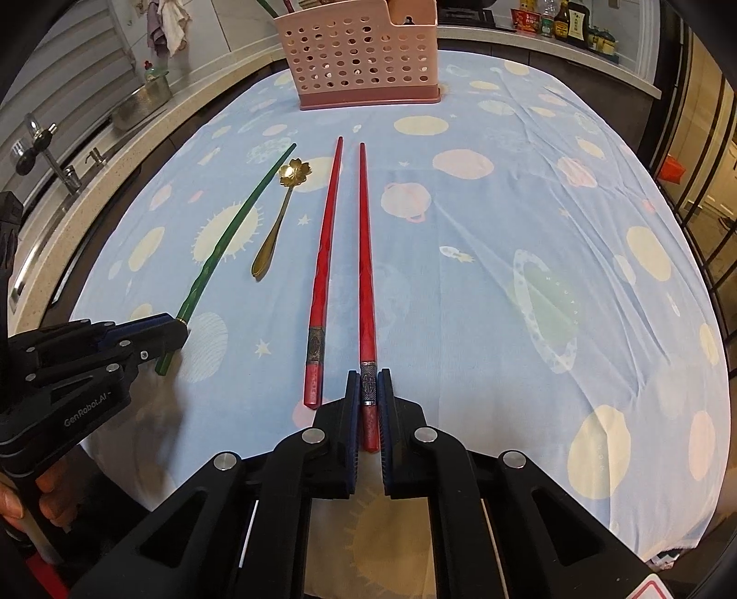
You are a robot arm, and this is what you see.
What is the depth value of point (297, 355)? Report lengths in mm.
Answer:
140 mm
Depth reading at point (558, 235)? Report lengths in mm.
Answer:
153 mm
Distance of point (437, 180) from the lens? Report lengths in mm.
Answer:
190 mm
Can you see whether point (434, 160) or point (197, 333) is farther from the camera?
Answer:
point (434, 160)
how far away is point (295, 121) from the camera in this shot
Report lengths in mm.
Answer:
286 mm
